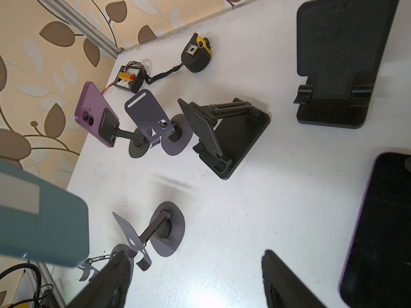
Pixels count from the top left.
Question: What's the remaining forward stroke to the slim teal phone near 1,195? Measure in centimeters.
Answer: 3.6 centimeters or so.

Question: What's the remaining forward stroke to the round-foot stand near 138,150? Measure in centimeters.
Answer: 34.0 centimeters or so.

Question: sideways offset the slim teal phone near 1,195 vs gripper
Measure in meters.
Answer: My estimate is 0.128 meters to the left.

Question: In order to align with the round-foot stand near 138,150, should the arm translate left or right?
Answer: Should be left.

